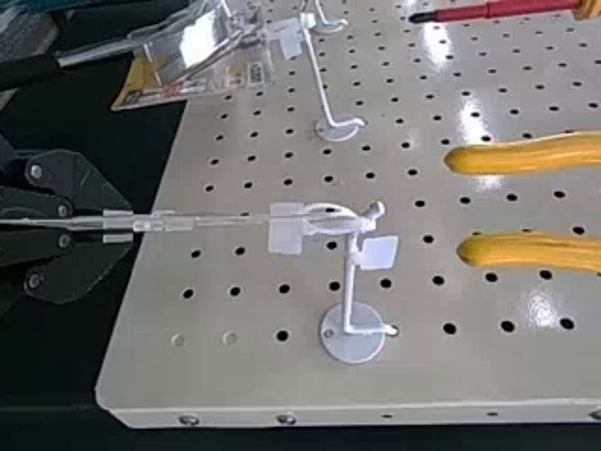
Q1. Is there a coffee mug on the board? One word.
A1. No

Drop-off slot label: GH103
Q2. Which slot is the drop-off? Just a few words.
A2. Slot GH103

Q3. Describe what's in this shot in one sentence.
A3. A robot gripper reaches toward a white hook on a light perforated board, with yellow handles, a red-shafted tool and a clear plastic package also in view.

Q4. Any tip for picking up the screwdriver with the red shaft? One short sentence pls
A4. Grip it around the middle of the red shaft and keep the dark tip clear of everything.

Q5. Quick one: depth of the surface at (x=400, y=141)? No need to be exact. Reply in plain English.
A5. Seen from the camera, the surface at (x=400, y=141) lies at a depth of 0.30 m.

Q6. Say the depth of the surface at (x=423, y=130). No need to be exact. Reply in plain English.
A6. The surface at (x=423, y=130) appears at a camera distance of 0.31 m.

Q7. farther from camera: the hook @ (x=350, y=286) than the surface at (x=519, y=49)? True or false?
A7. false

